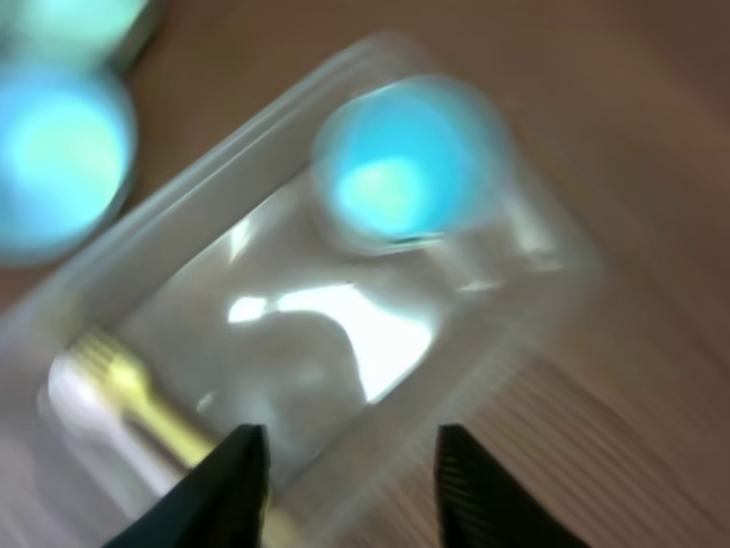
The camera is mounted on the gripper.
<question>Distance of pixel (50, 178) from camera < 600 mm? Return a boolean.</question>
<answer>true</answer>
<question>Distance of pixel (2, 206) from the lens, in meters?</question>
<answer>~0.343 m</answer>
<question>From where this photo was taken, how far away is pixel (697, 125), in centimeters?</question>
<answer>~43.1 cm</answer>
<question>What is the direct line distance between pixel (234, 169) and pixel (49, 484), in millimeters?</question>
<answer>~255 mm</answer>
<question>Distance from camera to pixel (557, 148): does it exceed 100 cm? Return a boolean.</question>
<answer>false</answer>
